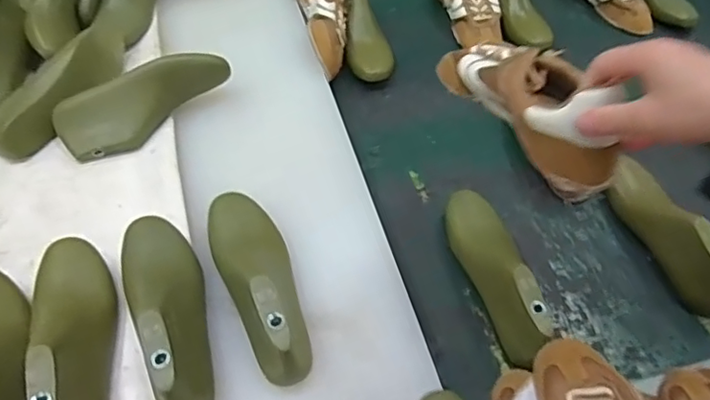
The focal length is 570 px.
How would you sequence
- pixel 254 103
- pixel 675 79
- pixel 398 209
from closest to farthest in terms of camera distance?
1. pixel 675 79
2. pixel 398 209
3. pixel 254 103

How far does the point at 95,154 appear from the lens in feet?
2.498

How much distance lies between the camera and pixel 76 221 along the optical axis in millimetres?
700

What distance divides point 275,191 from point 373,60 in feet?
1.009

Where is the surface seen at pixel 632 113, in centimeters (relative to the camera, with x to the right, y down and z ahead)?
(17.4, -5.4, 35.1)

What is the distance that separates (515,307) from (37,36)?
744 mm

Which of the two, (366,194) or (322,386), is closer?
(322,386)

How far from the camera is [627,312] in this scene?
2.273ft

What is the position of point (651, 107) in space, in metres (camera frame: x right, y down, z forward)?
(0.181, -0.056, 0.343)

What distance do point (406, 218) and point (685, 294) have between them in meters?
0.354

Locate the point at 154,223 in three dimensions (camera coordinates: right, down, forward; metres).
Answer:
(-0.230, 0.026, 0.668)

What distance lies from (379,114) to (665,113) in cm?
57.7

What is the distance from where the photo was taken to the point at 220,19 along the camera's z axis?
3.118 feet

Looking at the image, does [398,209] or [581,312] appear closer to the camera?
[581,312]

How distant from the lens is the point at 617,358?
2.154 feet

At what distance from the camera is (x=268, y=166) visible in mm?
775

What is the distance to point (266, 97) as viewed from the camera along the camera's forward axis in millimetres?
864

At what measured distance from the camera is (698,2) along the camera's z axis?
1.140 m

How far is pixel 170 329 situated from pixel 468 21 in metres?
0.723

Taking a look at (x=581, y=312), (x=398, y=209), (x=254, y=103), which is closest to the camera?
(x=581, y=312)

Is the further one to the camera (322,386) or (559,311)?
(559,311)

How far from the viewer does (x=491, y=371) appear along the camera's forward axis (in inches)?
25.12

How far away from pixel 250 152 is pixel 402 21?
0.416 meters
